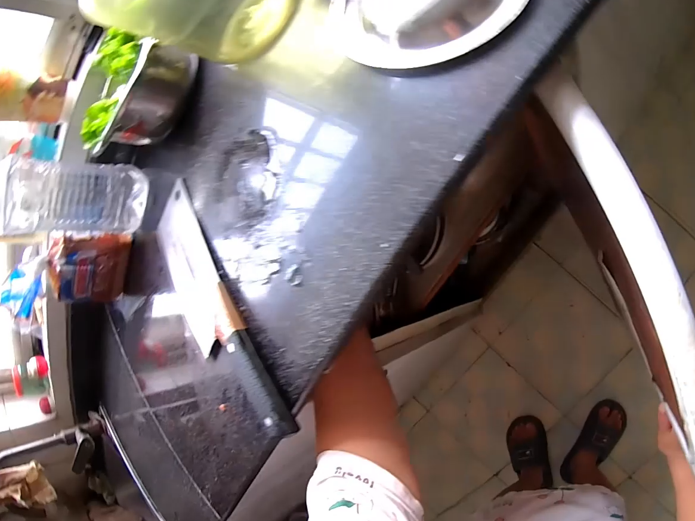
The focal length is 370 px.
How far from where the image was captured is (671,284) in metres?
0.148

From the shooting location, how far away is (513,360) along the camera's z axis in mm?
883

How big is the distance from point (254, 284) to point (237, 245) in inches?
1.55

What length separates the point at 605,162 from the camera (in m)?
0.172

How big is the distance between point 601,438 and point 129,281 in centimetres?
105.3

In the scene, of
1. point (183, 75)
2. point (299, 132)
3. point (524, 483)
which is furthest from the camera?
point (524, 483)

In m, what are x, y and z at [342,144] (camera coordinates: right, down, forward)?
(-0.005, -0.079, 0.241)

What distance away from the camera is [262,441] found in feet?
0.980

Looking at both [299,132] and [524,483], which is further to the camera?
[524,483]

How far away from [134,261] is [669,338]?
0.593 meters

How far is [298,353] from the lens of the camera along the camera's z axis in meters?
0.267

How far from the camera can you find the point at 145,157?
466 millimetres

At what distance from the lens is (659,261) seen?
0.508 feet

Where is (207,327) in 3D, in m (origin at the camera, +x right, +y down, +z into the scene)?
(-0.135, 0.060, 0.324)

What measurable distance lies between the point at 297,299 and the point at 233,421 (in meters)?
0.162

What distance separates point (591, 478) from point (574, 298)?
18.52 inches

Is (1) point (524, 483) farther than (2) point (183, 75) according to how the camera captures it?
Yes

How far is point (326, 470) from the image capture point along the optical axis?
0.292 m

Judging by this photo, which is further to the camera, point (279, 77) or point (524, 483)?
point (524, 483)

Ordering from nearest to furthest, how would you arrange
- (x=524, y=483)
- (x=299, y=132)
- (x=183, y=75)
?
(x=299, y=132)
(x=183, y=75)
(x=524, y=483)

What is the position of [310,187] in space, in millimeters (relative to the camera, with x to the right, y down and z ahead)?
(-27, -52, 256)

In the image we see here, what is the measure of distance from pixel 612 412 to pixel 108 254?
1.101 meters

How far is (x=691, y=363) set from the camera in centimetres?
13.7
